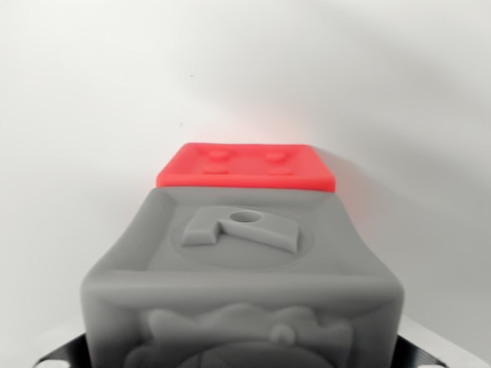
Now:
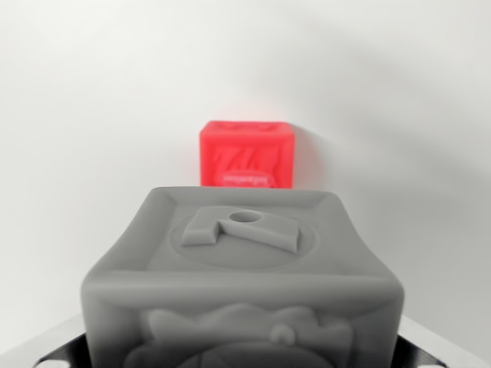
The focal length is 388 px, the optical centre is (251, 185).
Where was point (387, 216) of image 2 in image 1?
[467, 291]
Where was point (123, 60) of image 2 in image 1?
[36, 44]
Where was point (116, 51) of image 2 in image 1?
[25, 29]
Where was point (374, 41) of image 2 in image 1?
[464, 10]
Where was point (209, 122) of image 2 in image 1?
[184, 147]
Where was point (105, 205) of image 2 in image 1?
[23, 275]
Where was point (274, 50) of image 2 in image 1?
[292, 27]
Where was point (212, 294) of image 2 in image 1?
moved
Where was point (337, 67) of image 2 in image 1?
[400, 54]
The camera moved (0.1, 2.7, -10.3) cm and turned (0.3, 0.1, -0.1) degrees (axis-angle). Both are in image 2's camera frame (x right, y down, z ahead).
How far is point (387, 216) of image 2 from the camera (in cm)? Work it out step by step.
Match in image 1: (467, 291)
Lens distortion: small
Without the rotation = (467, 291) rotated by (-0.3, -0.1, 0.1) degrees = (466, 293)
Parallax in x = 466 − 387 = 79 px
Pixels from centre = 466 − 251 = 215 px
Depth = (focal length × move right − pixels from centre × move ahead) / parallax = (388 × 0.1 − 215 × (-10.3)) / 79 = (38.8 − (-2214.5)) / 79 = 2253.3 / 79 = 28.5 cm
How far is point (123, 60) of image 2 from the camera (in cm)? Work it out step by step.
Match in image 1: (36, 44)
Lens distortion: small
Without the rotation = (36, 44) rotated by (-0.3, -0.1, 0.1) degrees = (36, 46)
Parallax in x = 36 − 123 = -87 px
Pixels from centre = 36 − 251 = -215 px
Depth = (focal length × move right − pixels from centre × move ahead) / parallax = (388 × 0.1 − (-215) × (-10.3)) / (-87) = (38.8 − 2214.5) / (-87) = -2175.7 / (-87) = 25.0 cm
